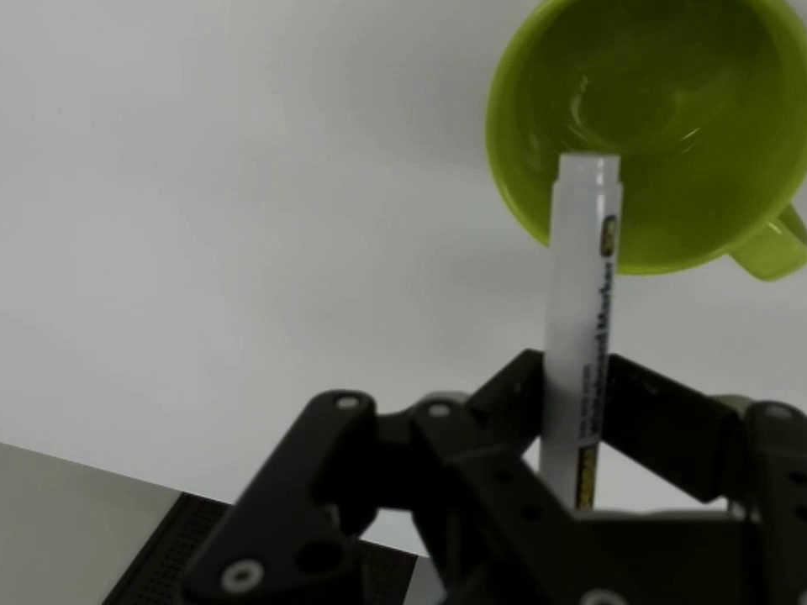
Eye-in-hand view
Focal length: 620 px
How wide should I open the fingers to get around the marker? A rough figure will do. Reply in plain English. For the marker, the width is 15 millimetres.
Find the distance between the marker and the camera. A rough figure will do. Reply in plain English. The z-distance from the camera to the marker is 141 millimetres.
